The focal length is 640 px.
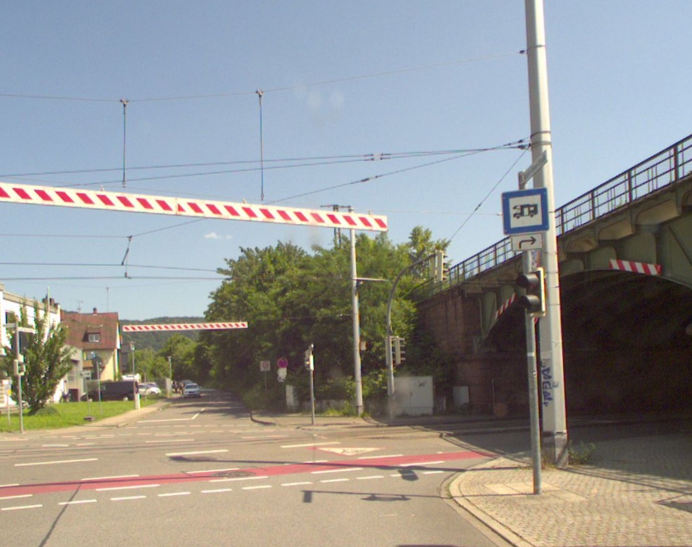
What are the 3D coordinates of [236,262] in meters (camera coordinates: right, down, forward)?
(-10.48, -0.86, 59.74)

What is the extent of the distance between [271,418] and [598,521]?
23613mm

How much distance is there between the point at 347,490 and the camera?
9.37 meters

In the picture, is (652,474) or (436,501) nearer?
(436,501)

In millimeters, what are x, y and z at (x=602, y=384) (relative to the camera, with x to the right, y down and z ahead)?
(12081, 5392, 31925)

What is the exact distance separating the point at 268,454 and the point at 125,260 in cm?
620

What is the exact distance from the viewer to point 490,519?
7.24 m

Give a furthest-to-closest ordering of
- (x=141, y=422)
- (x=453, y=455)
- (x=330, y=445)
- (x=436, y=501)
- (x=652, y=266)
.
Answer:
(x=141, y=422), (x=652, y=266), (x=330, y=445), (x=453, y=455), (x=436, y=501)

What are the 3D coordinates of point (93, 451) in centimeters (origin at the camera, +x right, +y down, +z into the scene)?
(-661, 452, 1554)

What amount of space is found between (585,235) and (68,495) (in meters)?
16.5

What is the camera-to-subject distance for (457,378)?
30.6 metres

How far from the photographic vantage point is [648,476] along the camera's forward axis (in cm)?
967

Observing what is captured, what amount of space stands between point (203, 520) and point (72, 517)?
1.74 meters

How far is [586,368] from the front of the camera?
31726 mm

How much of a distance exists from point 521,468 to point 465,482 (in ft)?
6.12

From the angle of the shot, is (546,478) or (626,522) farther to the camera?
(546,478)

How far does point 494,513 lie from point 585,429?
13098 mm

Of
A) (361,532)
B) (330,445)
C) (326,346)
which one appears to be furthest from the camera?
(326,346)

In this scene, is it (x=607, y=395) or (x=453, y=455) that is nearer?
(x=453, y=455)

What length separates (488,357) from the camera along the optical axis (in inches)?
1145

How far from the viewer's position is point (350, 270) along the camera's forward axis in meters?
32.5

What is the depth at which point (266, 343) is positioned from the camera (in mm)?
35397

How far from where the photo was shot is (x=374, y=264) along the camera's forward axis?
3120cm
